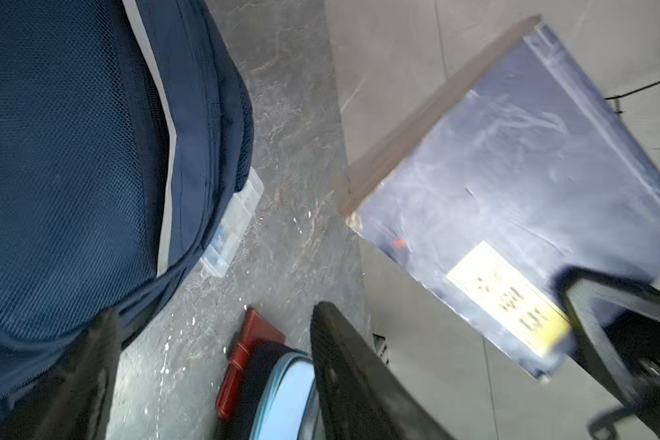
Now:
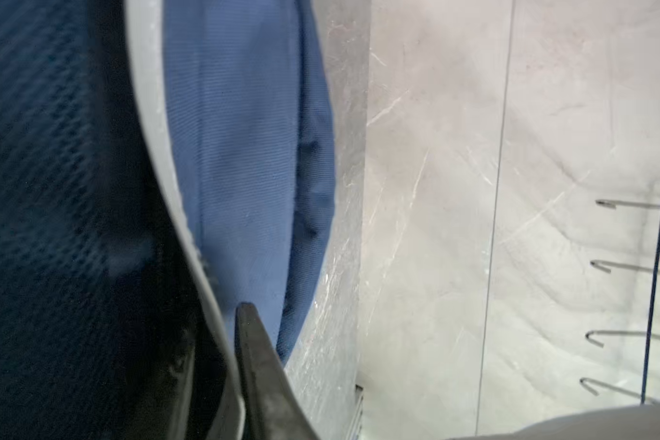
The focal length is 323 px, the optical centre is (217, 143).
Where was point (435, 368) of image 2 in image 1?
[439, 303]
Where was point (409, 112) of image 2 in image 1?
[374, 86]
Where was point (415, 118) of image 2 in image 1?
[380, 90]
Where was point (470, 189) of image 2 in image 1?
hidden
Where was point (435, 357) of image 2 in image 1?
hidden
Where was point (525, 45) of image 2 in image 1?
[448, 15]
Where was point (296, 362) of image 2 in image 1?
[284, 265]
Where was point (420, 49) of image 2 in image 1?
[372, 36]
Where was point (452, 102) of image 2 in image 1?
[404, 71]
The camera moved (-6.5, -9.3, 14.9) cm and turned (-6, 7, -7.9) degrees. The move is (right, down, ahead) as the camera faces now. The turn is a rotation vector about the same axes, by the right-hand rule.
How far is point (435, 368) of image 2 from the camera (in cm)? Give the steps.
Match in image 1: (439, 303)
Lens distortion: small, but non-square pixels can throw off triangulation
Depth by eye ≈ 56.7 cm
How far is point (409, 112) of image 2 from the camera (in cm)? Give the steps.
Match in image 1: (374, 86)
Lens distortion: small
Without the rotation = (374, 86) rotated by (6, -7, 7.9) degrees = (339, 73)
Shift in x = 339 - 409 = -70 px
Pixels from centre = 339 - 217 = 122 px
Depth = (focal length * move right - pixels from centre * move ahead) / shift = (323 * (-6.5) - 122 * 14.9) / (-70) = (-2099.5 - 1817.8) / (-70) = -3917.3 / (-70) = 56.0 cm
